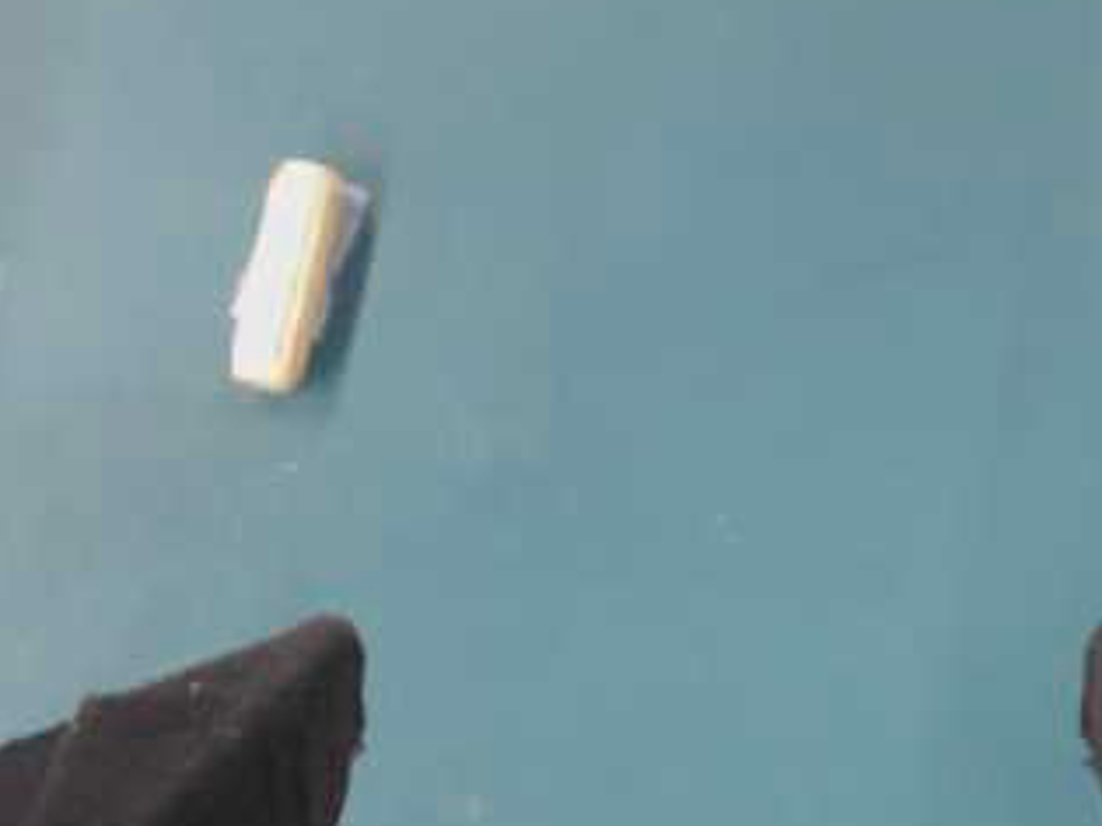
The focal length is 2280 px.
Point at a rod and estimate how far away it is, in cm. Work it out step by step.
Location: (295, 271)
Edges: (272, 395), (330, 164)
Span in the image = sqrt((330 - 272)^2 + (395 - 164)^2) = 238 px
True span ≈ 2.5 cm
Depth = focal length * true span / span in the image = 2280 * 2.5 / 238 = 23.9 cm
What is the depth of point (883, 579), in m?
0.240
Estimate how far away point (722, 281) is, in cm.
24.3
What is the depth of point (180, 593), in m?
0.240
